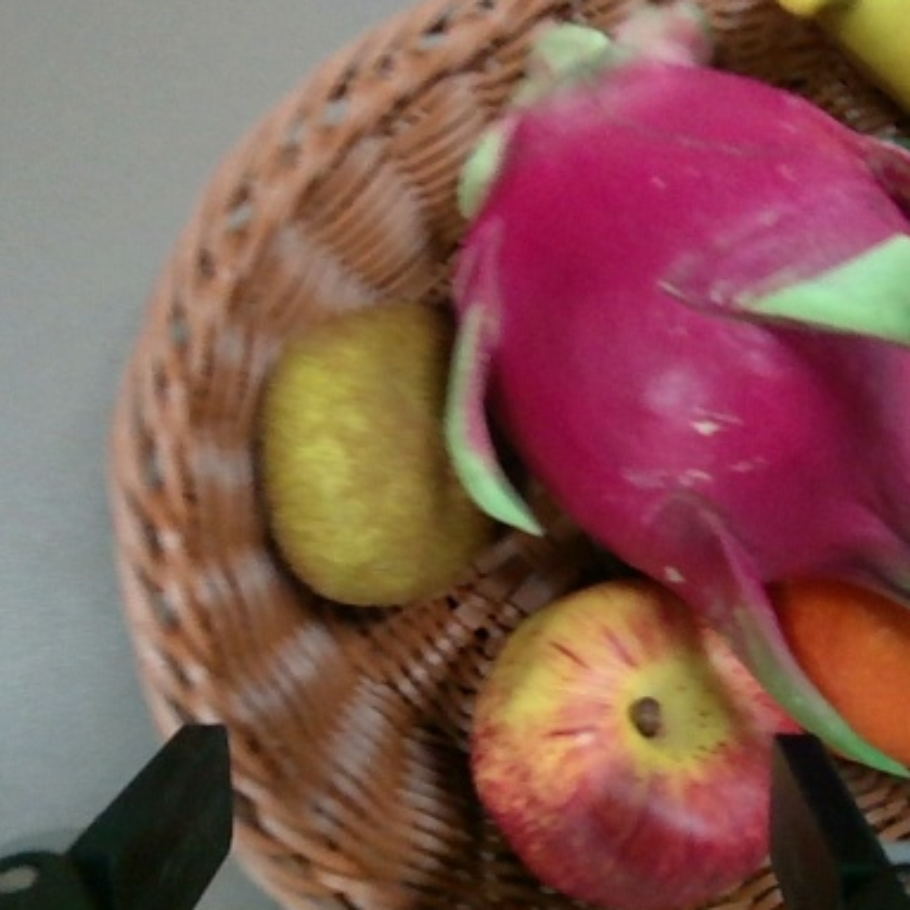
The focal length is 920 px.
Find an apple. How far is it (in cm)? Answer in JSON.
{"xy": [624, 731], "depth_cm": 18.6}
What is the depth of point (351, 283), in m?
0.228
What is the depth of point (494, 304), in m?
0.185
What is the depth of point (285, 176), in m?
0.194
